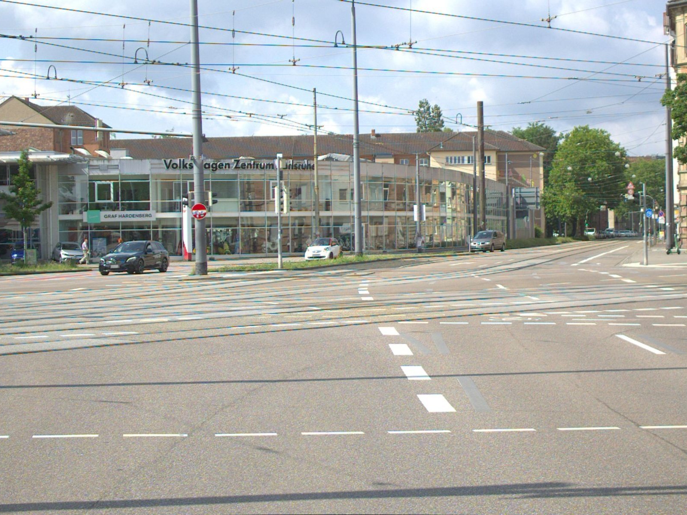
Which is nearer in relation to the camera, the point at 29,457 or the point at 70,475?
the point at 70,475

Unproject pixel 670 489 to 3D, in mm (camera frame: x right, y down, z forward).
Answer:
(2047, 1441, 9236)

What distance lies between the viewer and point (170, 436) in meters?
11.7

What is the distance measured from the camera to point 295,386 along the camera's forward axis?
51.2 feet

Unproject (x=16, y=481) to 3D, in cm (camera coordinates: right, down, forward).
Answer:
(-210, 143, 945)

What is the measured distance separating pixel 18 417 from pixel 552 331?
11708 mm

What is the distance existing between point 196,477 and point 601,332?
46.0ft

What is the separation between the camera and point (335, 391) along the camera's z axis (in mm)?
15168

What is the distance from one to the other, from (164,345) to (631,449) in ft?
34.3

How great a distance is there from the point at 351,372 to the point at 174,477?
24.9 ft

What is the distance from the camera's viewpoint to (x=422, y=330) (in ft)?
74.7

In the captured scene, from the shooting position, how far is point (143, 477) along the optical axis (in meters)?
9.56

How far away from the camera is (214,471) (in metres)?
9.92

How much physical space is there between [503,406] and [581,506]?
5.24m

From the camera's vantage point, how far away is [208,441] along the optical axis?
11.5 m

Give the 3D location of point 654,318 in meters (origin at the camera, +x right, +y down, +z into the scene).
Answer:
(5.38, 1.06, 25.53)

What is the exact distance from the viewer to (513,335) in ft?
72.6

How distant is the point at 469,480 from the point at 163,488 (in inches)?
78.1

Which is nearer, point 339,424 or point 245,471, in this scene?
point 245,471

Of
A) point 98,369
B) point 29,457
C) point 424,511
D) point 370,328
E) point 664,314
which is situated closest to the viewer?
point 424,511

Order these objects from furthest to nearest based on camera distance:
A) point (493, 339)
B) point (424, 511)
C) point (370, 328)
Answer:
point (370, 328) → point (493, 339) → point (424, 511)

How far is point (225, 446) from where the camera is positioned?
11062 mm

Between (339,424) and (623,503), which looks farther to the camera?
(339,424)
